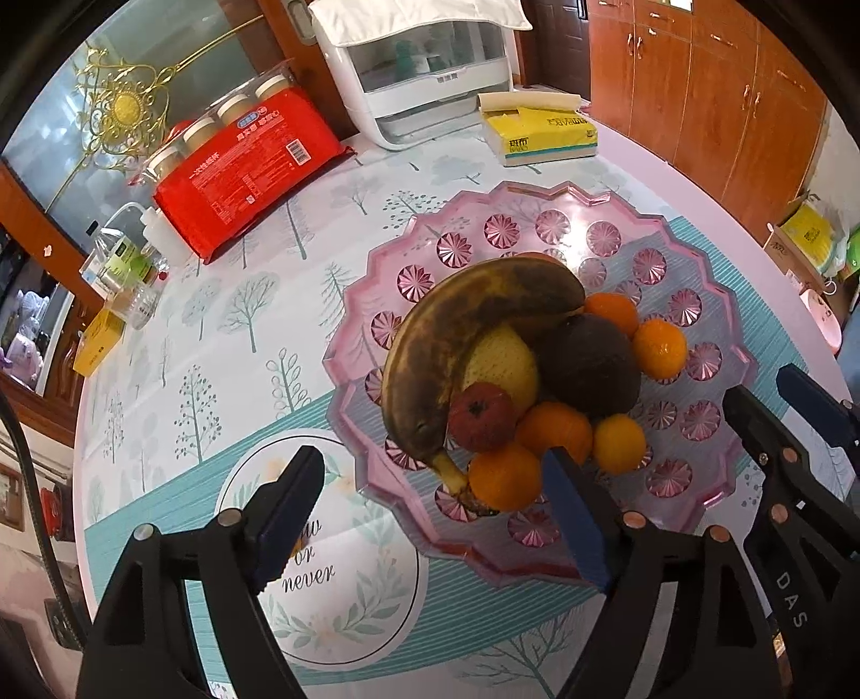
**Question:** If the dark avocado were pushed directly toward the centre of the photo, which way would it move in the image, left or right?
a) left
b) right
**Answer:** a

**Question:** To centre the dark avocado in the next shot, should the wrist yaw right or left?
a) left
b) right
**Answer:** b

